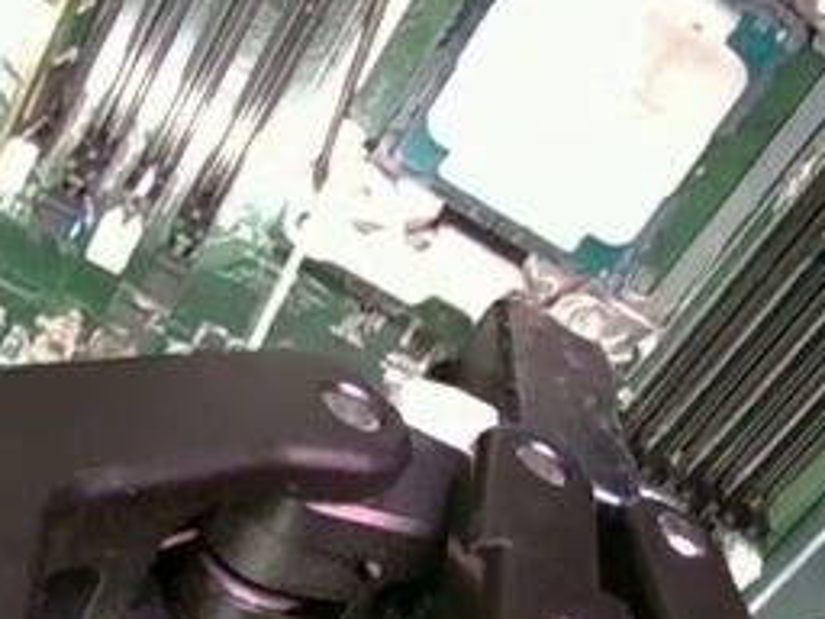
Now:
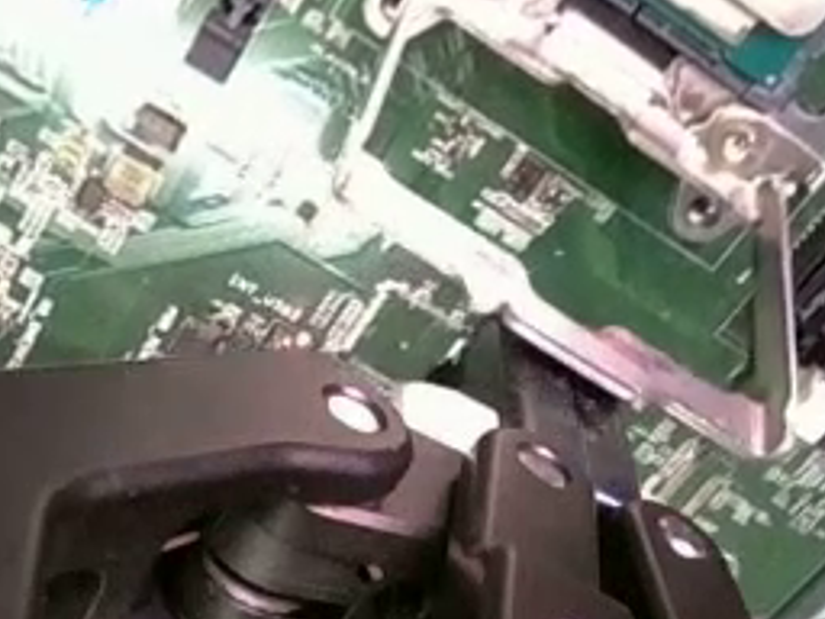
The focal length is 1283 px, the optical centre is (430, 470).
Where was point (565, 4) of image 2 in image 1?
[438, 222]
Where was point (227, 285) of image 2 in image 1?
hidden
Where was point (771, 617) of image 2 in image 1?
out of view
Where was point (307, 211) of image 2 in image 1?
hidden
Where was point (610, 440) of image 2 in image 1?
on the gripper
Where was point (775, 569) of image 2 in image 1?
out of view
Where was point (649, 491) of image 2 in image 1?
hidden
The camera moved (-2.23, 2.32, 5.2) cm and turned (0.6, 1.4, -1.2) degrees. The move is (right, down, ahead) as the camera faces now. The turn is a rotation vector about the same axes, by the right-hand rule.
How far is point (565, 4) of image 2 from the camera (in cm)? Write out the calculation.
Same point in image 1: (438, 222)
Lens distortion: small
Without the rotation = (438, 222) rotated by (-0.6, -1.4, 1.2) degrees = (412, 236)
Parallax in y = 236 − 4 = 232 px
Pixels from centre = 236 − 470 = -234 px
Depth = (focal length × move down − pixels from centre × move ahead) ÷ parallax = (1283 × 2.32 − (-234) × 5.2) ÷ 232 = (2976.56 − (-1216.8)) ÷ 232 = 4193.36 ÷ 232 = 18.1 cm
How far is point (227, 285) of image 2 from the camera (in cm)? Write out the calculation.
Same point in image 1: hidden, so can't triangulate
Depth by eye ≈ 20.8 cm
